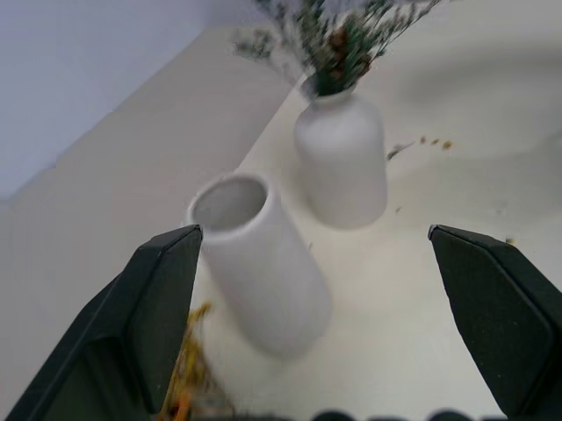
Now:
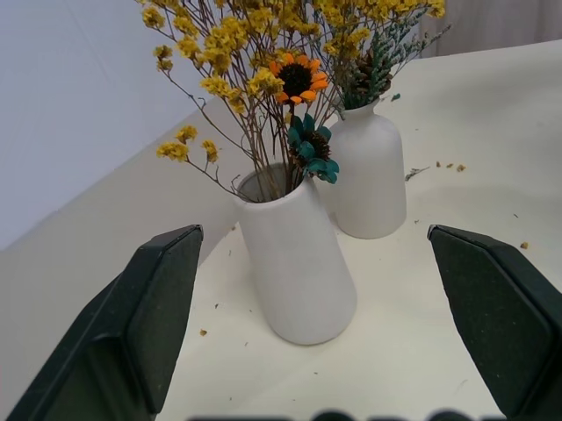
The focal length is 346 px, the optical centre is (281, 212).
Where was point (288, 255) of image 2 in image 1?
[256, 279]
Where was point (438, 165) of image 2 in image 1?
[423, 141]
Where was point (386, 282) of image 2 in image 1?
[367, 280]
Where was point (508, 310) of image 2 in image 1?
on the gripper
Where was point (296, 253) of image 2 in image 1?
[264, 276]
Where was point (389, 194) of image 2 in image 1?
[370, 184]
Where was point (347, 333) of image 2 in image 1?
[325, 339]
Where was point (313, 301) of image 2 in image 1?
[288, 317]
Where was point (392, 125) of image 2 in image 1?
[372, 110]
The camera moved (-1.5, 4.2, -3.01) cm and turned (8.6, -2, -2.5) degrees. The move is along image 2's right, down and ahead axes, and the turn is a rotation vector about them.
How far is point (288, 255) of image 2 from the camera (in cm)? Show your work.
Same point in image 1: (256, 279)
Lens distortion: small
Without the rotation = (256, 279) rotated by (-8.6, 2, 2.5) degrees = (263, 334)
Shift in y = 334 - 255 = 79 px
Pixels from centre = 334 - 212 = 122 px
Depth = (focal length * move down - pixels from centre * move ahead) / shift = (346 * 4.2 - 122 * (-3.01)) / 79 = (1453.2 - (-367.22)) / 79 = 1820.42 / 79 = 23.0 cm
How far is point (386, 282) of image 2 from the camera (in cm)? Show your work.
Same point in image 1: (367, 280)
Lens distortion: small
Without the rotation = (367, 280) rotated by (-8.6, 2, 2.5) degrees = (380, 341)
Shift in y = 341 - 282 = 59 px
Pixels from centre = 341 - 212 = 129 px
Depth = (focal length * move down - pixels from centre * move ahead) / shift = (346 * 4.2 - 129 * (-3.01)) / 59 = (1453.2 - (-388.29)) / 59 = 1841.49 / 59 = 31.2 cm
